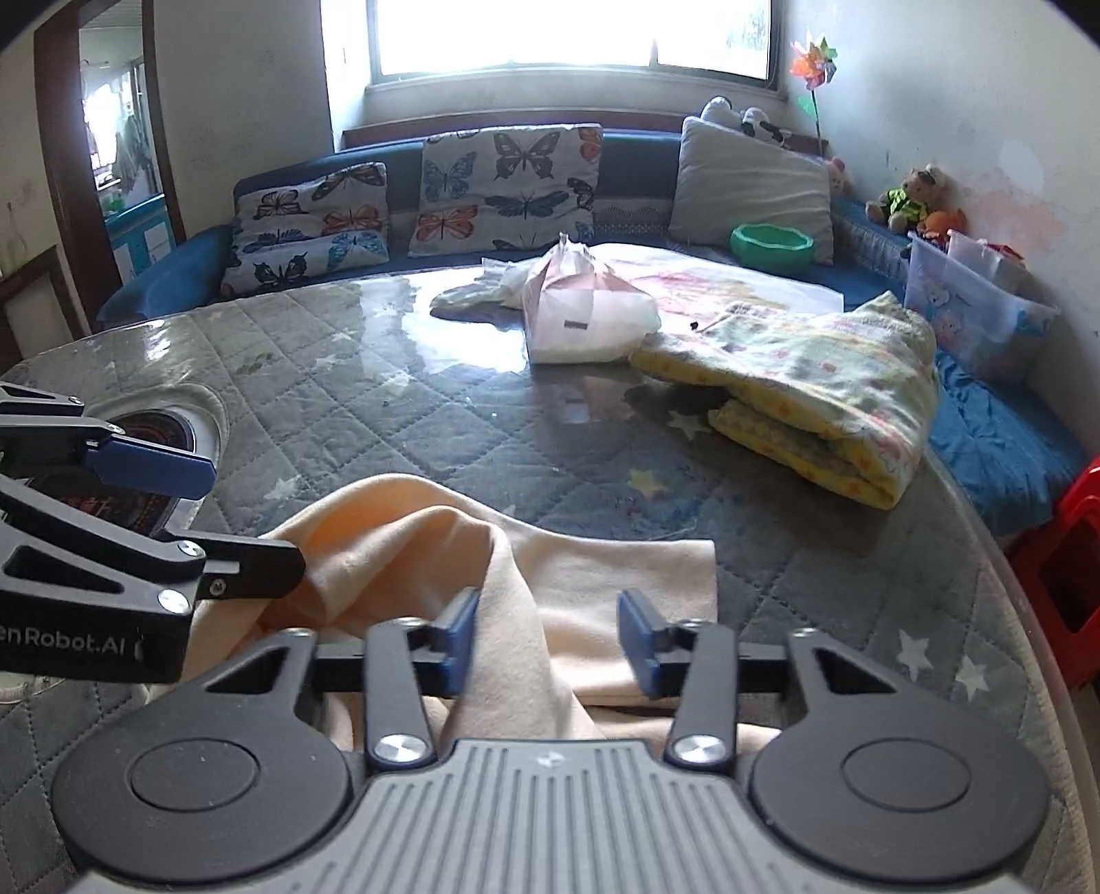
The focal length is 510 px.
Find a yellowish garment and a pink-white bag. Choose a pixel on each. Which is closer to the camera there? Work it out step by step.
Yellowish garment: at (391, 544), depth ≈ 15.7 cm
Pink-white bag: at (582, 315), depth ≈ 32.1 cm
Compare the depths: 15.7 < 32.1
Answer: yellowish garment
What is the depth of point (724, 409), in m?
0.281
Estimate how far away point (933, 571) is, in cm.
20.6
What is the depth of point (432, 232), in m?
1.528
